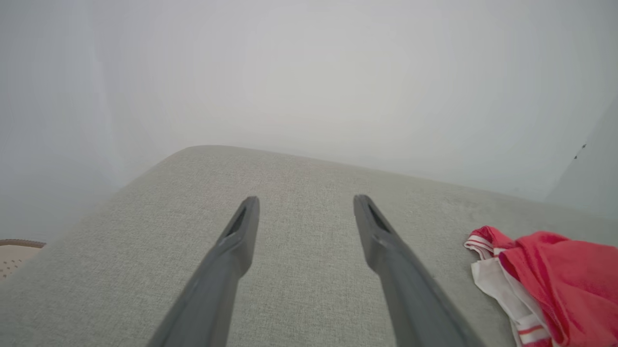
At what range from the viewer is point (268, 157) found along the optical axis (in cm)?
47.5

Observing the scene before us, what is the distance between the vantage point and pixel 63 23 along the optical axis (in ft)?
1.80

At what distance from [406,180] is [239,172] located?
0.30m

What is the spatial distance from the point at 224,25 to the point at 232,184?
40.9 cm

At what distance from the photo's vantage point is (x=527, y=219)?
0.36m

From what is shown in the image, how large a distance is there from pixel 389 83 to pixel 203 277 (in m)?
0.62

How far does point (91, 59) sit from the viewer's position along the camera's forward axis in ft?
2.03

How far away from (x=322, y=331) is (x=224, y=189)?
0.787ft

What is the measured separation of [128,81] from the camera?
0.65 metres

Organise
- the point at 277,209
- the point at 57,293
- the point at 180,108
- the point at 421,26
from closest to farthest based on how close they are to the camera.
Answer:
the point at 57,293, the point at 277,209, the point at 421,26, the point at 180,108

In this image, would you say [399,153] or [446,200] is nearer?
[446,200]

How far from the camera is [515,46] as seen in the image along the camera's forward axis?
0.52 metres

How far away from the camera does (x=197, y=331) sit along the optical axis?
0.05m

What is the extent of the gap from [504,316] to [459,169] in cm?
54.2

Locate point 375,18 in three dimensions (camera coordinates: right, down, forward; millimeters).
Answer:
(149, -325, 520)

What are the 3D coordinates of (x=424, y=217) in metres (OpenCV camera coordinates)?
(0.168, 0.077, 0.342)

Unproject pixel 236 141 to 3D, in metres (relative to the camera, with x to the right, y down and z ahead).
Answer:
(-0.209, -0.068, 0.692)

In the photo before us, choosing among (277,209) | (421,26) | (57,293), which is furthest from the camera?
(421,26)

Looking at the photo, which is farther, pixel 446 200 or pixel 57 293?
pixel 446 200

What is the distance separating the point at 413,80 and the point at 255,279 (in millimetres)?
566

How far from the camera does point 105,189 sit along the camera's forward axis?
2.517ft

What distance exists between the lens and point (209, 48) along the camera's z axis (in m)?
0.58

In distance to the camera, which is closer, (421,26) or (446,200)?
(446,200)
